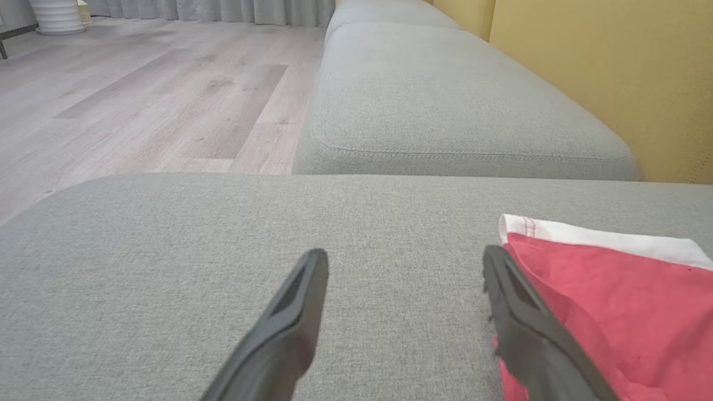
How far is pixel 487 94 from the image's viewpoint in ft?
2.300

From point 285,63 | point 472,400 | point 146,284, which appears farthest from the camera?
point 285,63

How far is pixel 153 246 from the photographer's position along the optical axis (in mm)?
311

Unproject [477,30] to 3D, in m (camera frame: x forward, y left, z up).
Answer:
(1.556, -0.485, 0.678)

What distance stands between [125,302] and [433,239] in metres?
0.215

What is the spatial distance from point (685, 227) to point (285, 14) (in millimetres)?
3700

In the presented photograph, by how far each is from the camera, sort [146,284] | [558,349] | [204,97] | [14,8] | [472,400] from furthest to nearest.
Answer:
[14,8]
[204,97]
[146,284]
[472,400]
[558,349]

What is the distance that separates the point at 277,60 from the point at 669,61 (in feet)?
7.136

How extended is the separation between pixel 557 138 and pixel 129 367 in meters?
0.607

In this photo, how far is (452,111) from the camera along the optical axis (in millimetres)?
641

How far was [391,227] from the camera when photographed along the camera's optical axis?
0.323 metres

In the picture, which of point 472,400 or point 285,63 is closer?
point 472,400

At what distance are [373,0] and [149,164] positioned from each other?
152.7cm

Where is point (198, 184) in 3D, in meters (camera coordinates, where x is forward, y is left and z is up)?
(0.412, 0.155, 0.015)

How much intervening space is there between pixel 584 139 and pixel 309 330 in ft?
2.143

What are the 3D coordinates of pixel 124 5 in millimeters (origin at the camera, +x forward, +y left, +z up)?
(3505, 1901, 1613)

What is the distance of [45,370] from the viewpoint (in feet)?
0.714

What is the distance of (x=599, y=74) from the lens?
2.538 ft

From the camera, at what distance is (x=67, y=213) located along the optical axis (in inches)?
14.44

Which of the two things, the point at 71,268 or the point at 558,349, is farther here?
the point at 71,268

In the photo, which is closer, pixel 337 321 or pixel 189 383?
pixel 189 383

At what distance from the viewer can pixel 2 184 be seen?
113.7cm

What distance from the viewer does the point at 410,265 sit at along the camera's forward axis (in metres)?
0.279
